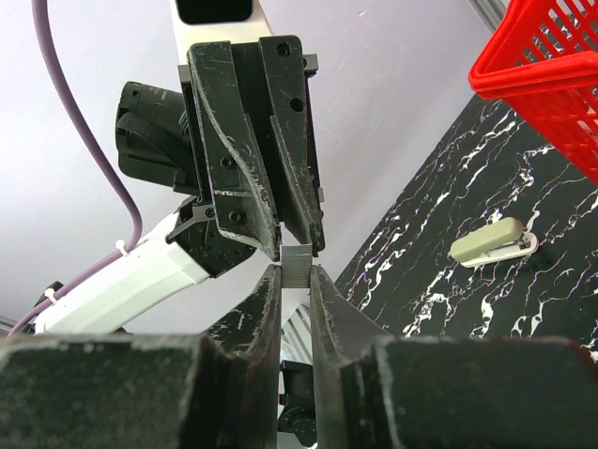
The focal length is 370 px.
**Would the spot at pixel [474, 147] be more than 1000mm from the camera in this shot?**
no

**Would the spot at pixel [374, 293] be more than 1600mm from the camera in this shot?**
no

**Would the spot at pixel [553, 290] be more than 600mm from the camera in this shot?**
no

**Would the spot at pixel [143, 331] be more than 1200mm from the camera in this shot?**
no

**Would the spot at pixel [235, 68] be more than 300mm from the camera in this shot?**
no

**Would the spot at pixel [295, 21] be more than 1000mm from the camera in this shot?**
no

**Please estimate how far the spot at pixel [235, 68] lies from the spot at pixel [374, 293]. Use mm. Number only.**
537

